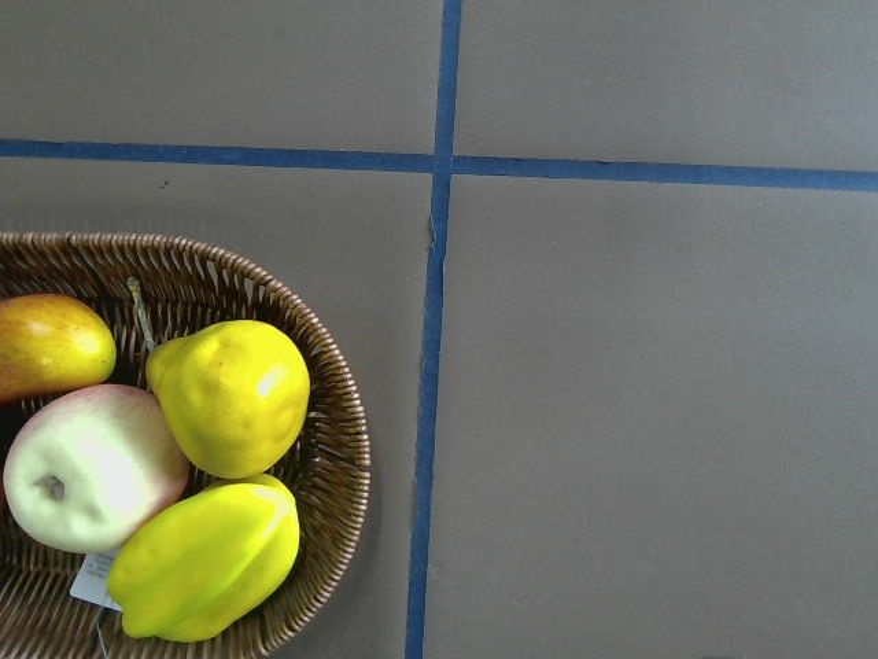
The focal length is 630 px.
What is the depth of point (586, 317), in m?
0.349
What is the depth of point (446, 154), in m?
0.350
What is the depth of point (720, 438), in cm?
34.7
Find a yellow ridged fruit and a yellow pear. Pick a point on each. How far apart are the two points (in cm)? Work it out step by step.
Yellow ridged fruit: pixel (207, 560), depth: about 29.4 cm
Yellow pear: pixel (231, 396), depth: about 28.1 cm
Offset across the image: about 7.9 cm
Depth offset = 29.4 - 28.1 = 1.3 cm
Straight-line distance = sqrt(offset across the image^2 + depth offset^2) = sqrt(7.9^2 + 1.3^2) = 8.0 cm
